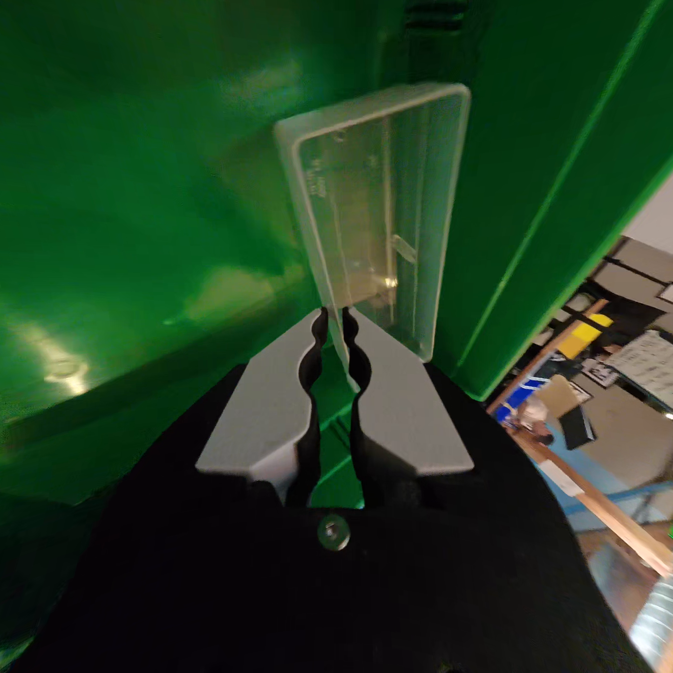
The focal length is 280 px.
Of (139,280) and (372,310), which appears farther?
(372,310)

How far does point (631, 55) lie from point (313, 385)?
194mm

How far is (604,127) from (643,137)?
0.034ft

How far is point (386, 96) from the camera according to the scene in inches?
4.14

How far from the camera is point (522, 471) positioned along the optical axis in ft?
0.208

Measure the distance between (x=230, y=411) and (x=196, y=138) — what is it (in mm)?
88

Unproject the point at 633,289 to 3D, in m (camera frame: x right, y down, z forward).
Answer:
(4.770, -0.764, 4.539)

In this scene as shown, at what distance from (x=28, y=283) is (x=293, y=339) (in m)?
0.086

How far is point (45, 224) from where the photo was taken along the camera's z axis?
0.084 metres

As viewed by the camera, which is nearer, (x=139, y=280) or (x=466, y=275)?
(x=139, y=280)

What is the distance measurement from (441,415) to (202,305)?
11.4 centimetres

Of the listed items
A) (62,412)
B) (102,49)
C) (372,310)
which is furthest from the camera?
(372,310)

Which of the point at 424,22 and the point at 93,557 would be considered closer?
the point at 93,557

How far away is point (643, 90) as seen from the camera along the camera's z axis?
76 mm

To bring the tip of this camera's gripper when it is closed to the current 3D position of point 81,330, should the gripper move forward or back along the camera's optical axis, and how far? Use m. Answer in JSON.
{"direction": "back", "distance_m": 0.044}

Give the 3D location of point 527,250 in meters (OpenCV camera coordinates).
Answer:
(0.083, -0.037, 0.123)

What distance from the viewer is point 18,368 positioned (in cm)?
10.3

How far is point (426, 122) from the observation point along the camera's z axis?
0.366ft

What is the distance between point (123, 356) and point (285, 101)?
0.123 meters

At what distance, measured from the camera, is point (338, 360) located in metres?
0.215

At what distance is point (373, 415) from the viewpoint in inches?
3.01

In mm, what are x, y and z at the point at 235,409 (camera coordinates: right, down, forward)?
(-28, 20, 77)

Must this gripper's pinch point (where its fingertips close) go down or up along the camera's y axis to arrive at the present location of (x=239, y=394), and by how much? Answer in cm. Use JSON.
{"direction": "down", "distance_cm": 3.2}

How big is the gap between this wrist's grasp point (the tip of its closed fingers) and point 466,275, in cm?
7.2

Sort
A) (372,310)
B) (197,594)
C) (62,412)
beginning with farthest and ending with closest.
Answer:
(372,310) → (62,412) → (197,594)

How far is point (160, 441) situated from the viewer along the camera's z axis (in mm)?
68

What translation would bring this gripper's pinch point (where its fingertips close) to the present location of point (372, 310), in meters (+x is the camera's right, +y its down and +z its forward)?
(0.023, -0.002, 0.034)
